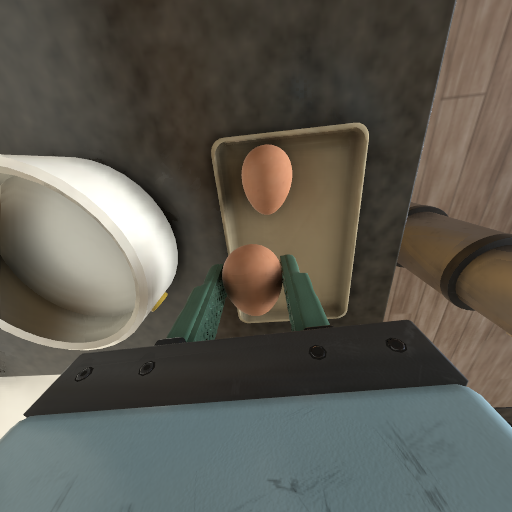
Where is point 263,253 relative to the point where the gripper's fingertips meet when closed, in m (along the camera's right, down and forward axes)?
(0.007, -0.013, -0.025)

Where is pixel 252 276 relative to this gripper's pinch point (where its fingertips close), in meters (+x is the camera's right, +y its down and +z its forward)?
(0.000, 0.001, -0.033)

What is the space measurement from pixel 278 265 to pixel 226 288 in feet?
0.124

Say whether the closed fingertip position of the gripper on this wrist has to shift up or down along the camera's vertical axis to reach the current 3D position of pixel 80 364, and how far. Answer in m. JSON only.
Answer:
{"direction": "down", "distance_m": 0.024}

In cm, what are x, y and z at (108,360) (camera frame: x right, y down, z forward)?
(-4.8, 3.4, 6.4)

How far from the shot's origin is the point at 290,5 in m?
0.143

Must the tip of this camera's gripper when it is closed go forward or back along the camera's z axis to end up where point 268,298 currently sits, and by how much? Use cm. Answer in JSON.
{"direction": "back", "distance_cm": 2.4}

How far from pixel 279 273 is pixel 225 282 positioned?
0.036 metres

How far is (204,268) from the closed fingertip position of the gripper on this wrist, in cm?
10.3

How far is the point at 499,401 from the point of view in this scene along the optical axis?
5.793 ft

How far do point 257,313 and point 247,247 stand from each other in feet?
0.152

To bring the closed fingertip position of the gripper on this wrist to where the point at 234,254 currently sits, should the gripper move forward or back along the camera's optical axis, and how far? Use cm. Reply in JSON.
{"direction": "back", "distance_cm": 2.3}

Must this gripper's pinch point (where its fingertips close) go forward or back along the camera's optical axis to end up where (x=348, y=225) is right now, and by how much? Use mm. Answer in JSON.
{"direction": "forward", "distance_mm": 49}

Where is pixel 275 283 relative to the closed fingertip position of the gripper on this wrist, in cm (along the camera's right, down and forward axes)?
(1.4, 0.6, -2.5)

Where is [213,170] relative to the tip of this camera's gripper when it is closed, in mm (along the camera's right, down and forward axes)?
(-39, -94, 38)

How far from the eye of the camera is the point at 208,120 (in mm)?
173

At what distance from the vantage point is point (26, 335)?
0.600 ft

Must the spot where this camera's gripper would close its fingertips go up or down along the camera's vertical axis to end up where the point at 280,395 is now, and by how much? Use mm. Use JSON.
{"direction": "down", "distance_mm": 21}

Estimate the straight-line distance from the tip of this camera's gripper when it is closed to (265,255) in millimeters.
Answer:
29

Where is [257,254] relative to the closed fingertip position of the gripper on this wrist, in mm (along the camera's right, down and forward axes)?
(3, -12, -27)
